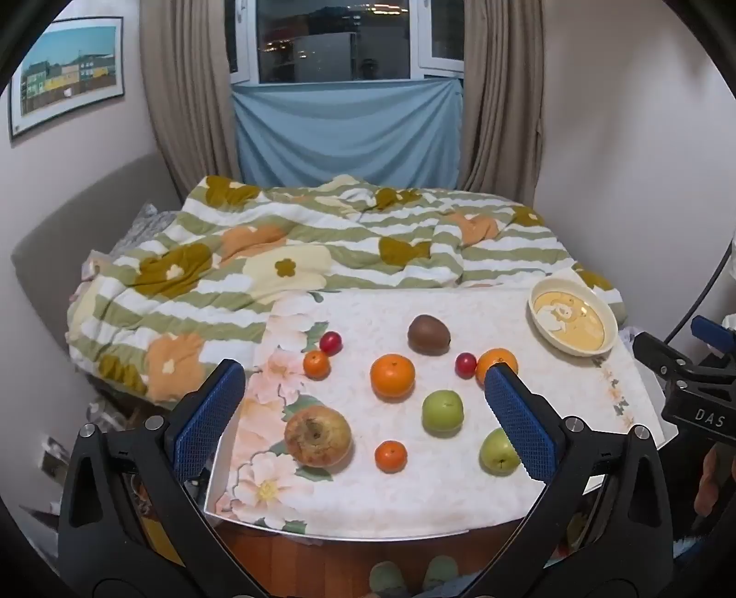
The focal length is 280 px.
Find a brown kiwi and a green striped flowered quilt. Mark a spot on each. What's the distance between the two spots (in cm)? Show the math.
Brown kiwi: pixel (428, 334), depth ~ 39.3 cm
Green striped flowered quilt: pixel (285, 258), depth ~ 86.6 cm
Difference in the image plane ~ 37.2 cm
Depth difference = 86.6 - 39.3 = 47.3 cm
Total distance = sqrt(difference in the image plane**2 + depth difference**2) = sqrt(37.2**2 + 47.3**2) = 60.2 cm
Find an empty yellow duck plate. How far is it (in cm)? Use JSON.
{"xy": [572, 322], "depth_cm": 42.4}
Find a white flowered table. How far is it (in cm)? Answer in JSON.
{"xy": [460, 497], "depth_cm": 23.6}
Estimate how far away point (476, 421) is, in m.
0.314
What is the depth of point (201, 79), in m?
0.985
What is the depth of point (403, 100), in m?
1.336
